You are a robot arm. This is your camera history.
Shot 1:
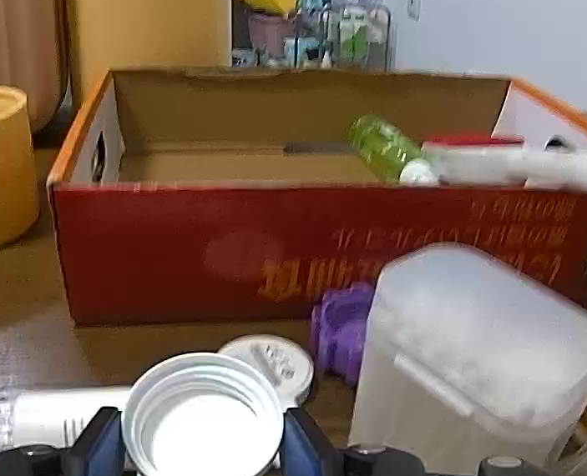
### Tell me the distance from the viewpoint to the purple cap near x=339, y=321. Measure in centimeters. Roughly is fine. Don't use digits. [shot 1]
Twenty-seven centimetres.

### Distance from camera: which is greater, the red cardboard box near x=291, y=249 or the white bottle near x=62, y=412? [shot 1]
The red cardboard box.

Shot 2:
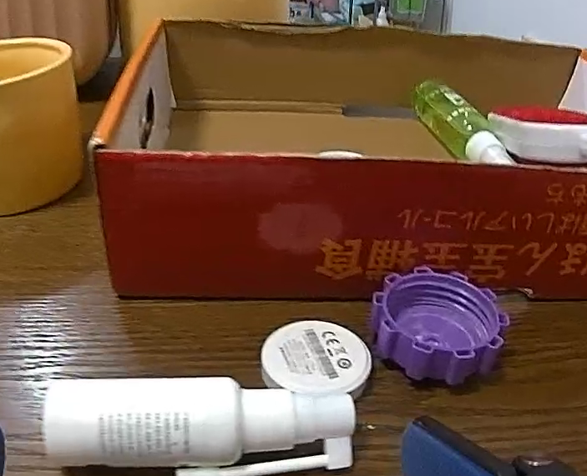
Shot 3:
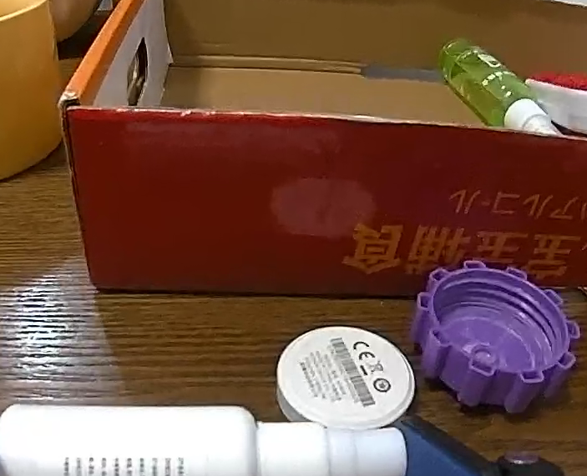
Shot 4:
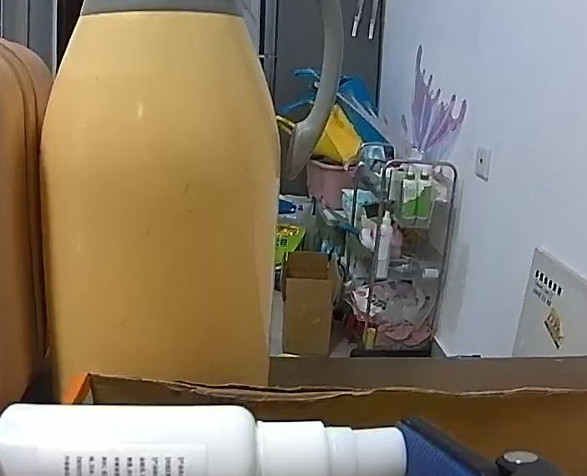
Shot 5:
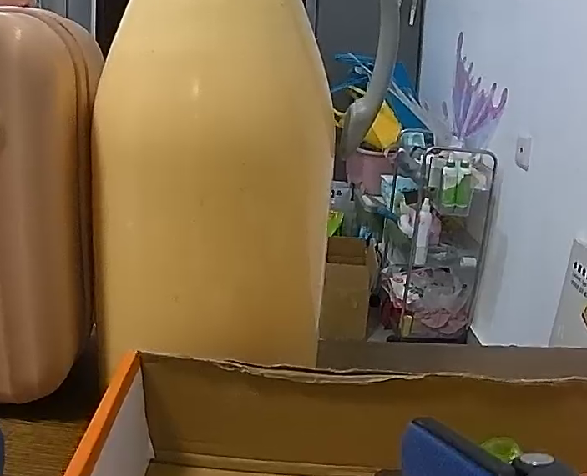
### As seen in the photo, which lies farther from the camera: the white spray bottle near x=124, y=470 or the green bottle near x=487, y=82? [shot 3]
The green bottle.

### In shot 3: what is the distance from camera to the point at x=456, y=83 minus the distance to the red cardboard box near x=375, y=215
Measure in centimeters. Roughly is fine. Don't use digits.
Eighteen centimetres.

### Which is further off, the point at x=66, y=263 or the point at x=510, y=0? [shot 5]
The point at x=510, y=0.

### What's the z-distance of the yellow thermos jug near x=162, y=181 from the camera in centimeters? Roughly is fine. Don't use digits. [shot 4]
Thirty centimetres.

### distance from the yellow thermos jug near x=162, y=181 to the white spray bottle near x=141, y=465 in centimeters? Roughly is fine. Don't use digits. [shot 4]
Twenty centimetres.

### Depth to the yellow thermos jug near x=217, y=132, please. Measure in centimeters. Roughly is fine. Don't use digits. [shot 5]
Thirty centimetres.

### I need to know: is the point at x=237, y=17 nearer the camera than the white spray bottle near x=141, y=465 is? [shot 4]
No.

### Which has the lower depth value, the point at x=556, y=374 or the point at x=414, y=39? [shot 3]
The point at x=556, y=374.

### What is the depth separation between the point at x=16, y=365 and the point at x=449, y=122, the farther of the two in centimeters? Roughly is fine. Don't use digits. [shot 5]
Two hundred four centimetres.

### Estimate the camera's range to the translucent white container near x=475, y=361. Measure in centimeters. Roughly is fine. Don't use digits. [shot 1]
Fourteen centimetres.

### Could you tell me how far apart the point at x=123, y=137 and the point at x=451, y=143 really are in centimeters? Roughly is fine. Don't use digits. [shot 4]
One hundred eighty-three centimetres.

